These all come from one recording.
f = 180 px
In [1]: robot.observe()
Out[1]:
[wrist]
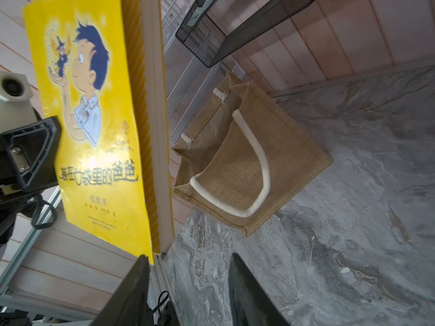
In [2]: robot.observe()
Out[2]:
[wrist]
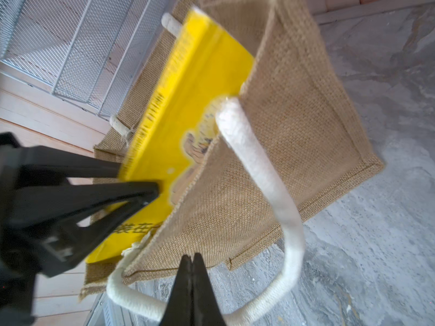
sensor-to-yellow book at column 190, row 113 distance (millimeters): 105
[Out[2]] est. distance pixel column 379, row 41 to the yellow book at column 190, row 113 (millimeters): 324
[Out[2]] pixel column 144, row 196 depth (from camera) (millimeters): 116
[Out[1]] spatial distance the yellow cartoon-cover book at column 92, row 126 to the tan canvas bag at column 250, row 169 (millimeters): 302
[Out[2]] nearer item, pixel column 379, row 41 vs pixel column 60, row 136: pixel column 379, row 41
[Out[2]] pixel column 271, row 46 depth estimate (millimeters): 76
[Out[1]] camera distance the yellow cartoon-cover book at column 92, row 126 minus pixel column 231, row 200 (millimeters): -263
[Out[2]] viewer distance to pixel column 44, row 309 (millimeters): 477
